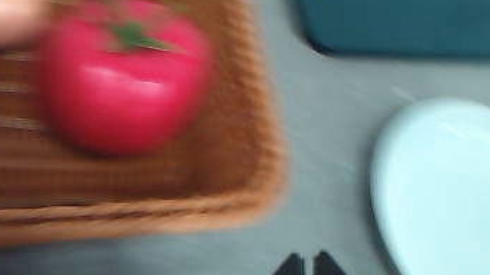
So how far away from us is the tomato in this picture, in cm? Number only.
29
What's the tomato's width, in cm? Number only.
8
